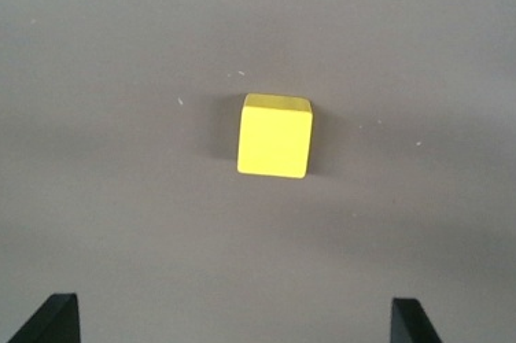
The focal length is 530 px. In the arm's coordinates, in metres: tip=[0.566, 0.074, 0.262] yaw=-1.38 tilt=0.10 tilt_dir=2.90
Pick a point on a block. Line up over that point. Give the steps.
Block: at (275, 136)
Spot straight below the gripper: (270, 137)
Offset right in the image ≈ 0.003 m
Offset up in the image ≈ 0.000 m
Image right, in the arm's axes = (cos(yaw), sin(yaw)) = (cos(-1.38), sin(-1.38)) = (0.190, -0.982)
Image up, in the arm's axes = (-sin(yaw), cos(yaw)) = (0.982, 0.190)
Move = offset right × image right + offset up × image up = 0.003 × (0.190, -0.982) + 0.000 × (0.982, 0.190) = (0.001, -0.003) m
Goal = tip + move = (0.566, 0.074) + (0.001, -0.003) = (0.567, 0.071) m
Length of the move = √(0.001² + (-0.003)²) = 0.003 m
Lined up before the move (within 0.02 m)? 0.003 < 0.02, so yes
